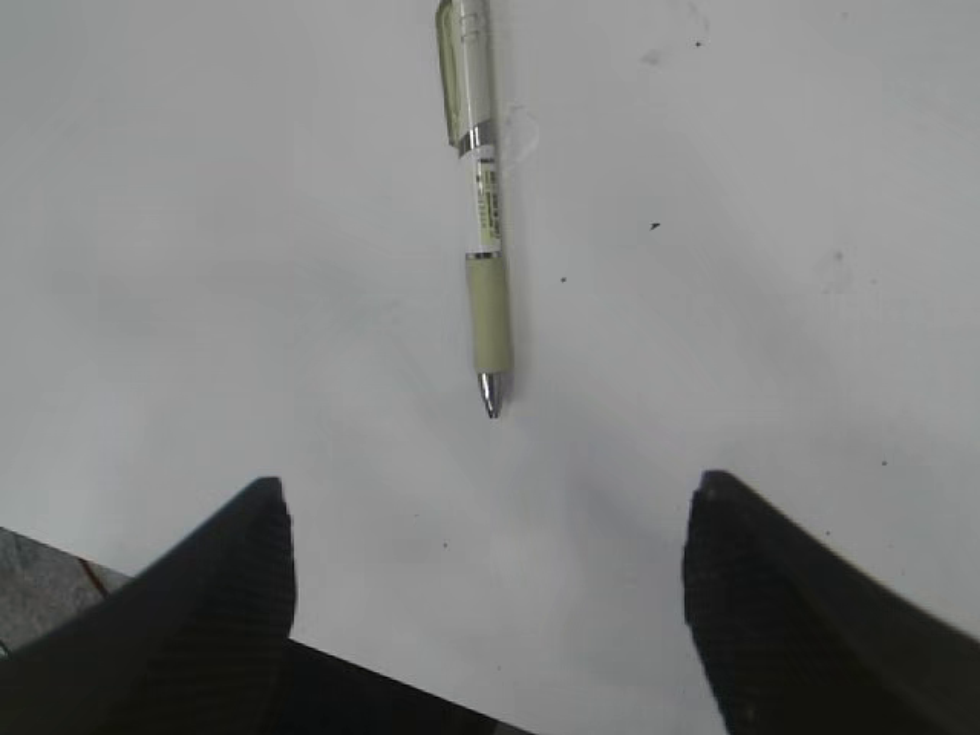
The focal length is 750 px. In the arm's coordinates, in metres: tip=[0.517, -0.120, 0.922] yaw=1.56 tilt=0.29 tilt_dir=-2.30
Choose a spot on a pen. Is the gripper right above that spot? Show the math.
Pen: at (484, 297)
Spot straight below the gripper: (565, 321)
Gap right in the picture ≈ -0.026 m
Gap up in the picture ≈ 0.009 m
Picture right, in the arm's axes = (cos(yaw), sin(yaw)) = (cos(1.56), sin(1.56)) = (0.011, 1.000)
Picture up, in the arm's axes = (-sin(yaw), cos(yaw)) = (-1.000, 0.011)
Move = gap right × picture right + gap up × picture up = -0.026 × (0.011, 1.000) + 0.009 × (-1.000, 0.011) = (-0.009, -0.026) m
New position = tip + move = (0.517, -0.120) + (-0.009, -0.026) = (0.508, -0.146) m
Distance to move = √((-0.009)² + (-0.026)²) = 0.028 m
Lined up (within 0.02 m)? 0.028 ≥ 0.02, so no
